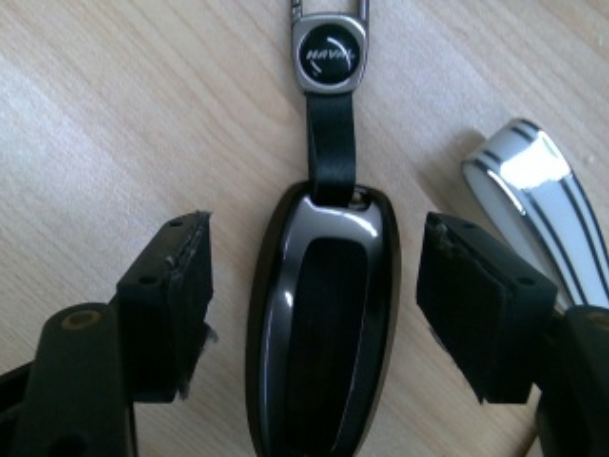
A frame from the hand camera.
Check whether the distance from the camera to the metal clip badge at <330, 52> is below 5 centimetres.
nope
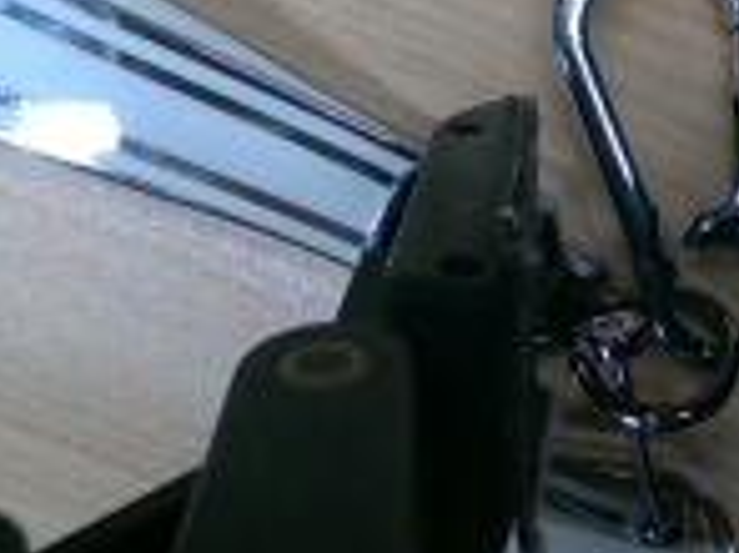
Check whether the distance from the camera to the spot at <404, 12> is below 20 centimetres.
yep
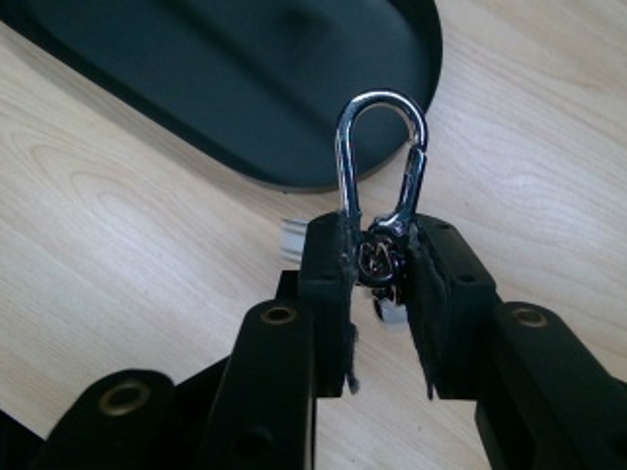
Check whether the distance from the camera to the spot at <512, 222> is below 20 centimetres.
nope
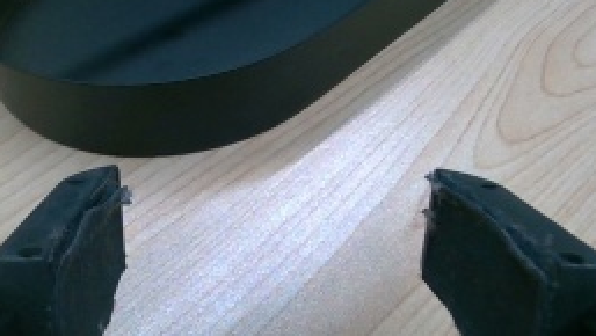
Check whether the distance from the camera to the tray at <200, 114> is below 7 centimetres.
nope
